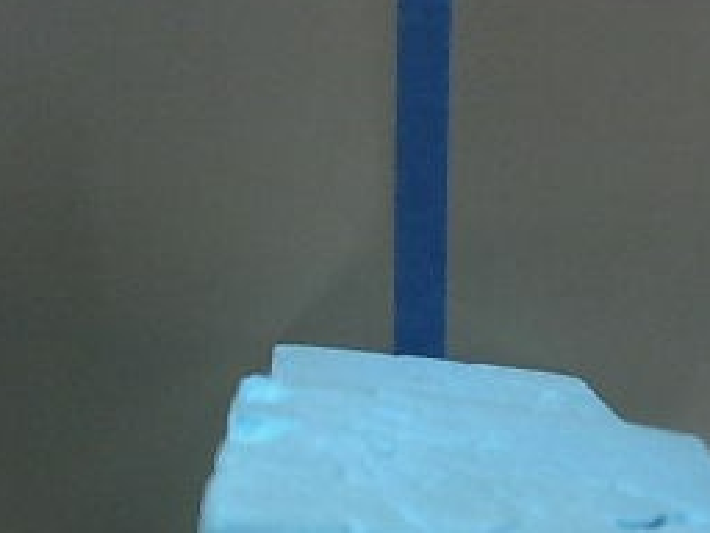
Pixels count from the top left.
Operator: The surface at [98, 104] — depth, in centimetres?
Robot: 24.2cm
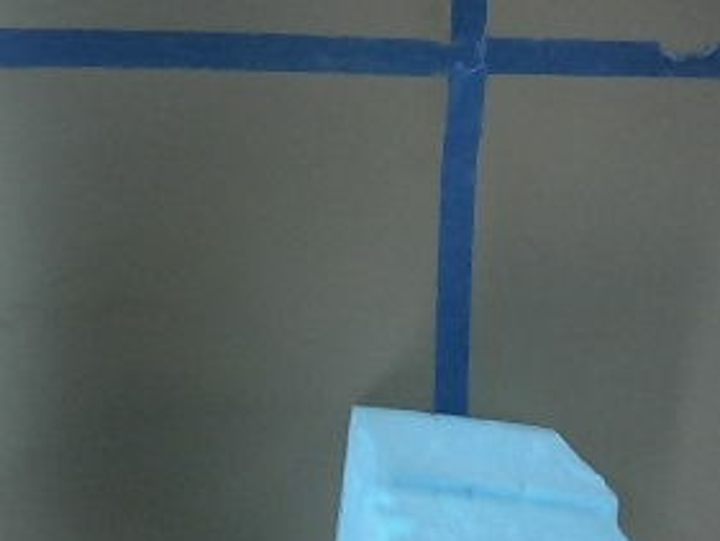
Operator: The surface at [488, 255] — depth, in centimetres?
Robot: 33.8cm
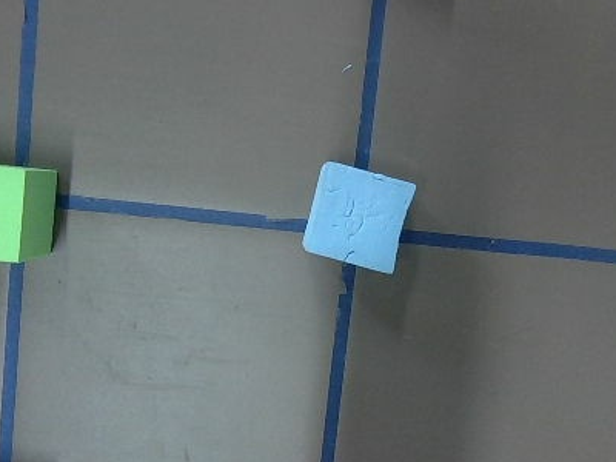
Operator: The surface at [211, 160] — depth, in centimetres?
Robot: 51.8cm
